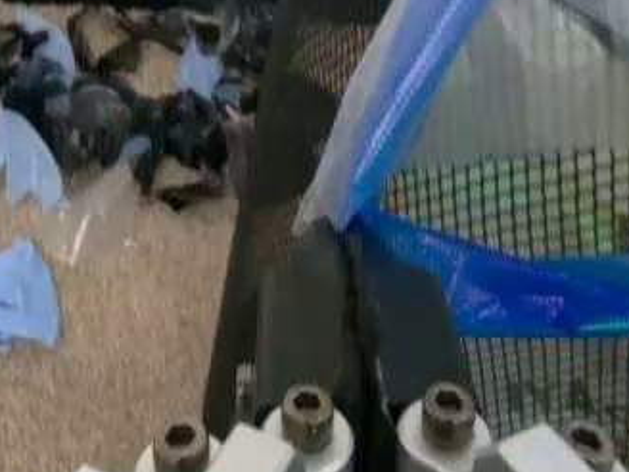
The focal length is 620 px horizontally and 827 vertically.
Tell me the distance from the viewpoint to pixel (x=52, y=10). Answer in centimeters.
46.8 centimeters
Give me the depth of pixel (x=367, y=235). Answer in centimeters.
12.9 centimeters
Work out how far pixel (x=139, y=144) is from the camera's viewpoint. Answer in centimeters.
41.8 centimeters
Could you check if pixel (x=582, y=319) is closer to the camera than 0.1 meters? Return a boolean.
false
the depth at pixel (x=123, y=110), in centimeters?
41.5 centimeters
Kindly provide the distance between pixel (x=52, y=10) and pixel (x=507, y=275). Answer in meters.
0.433 meters
